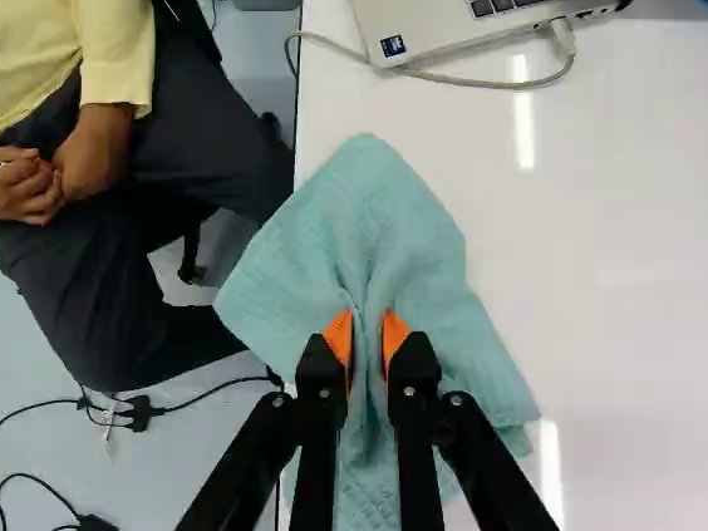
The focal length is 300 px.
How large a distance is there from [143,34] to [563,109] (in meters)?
0.568

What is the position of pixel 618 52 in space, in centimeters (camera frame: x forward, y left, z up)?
(24.7, -22.9, 18.5)

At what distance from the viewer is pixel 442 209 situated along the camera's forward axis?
215 millimetres

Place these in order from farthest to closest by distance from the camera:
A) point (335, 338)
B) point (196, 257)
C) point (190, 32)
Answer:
point (196, 257) → point (190, 32) → point (335, 338)

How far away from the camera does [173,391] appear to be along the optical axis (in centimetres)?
99.5

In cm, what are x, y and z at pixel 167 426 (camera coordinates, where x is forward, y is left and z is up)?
(97.4, 60.6, -52.5)

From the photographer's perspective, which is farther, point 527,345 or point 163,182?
point 163,182

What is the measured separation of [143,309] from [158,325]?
1.40 inches

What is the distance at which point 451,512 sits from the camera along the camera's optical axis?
18.7 cm

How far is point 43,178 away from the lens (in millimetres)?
418

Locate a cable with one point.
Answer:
(504, 85)

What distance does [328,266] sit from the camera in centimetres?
19.4

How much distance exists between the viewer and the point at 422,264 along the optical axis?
198 mm

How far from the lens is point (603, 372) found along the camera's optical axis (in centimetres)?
19.9

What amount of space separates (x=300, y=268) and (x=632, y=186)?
26.1cm

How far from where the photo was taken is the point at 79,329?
1.440 feet

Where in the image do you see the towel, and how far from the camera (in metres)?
(378,235), 0.201 metres

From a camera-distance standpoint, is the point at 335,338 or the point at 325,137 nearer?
the point at 335,338

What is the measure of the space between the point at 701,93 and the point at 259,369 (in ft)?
3.537
